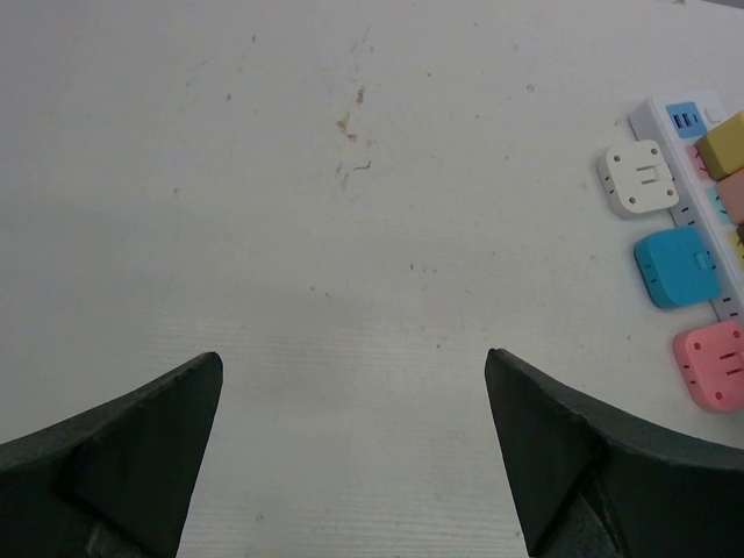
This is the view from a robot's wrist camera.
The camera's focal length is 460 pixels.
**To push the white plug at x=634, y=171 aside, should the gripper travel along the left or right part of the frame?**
right

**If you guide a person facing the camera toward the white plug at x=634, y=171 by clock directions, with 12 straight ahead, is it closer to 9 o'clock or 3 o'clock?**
9 o'clock

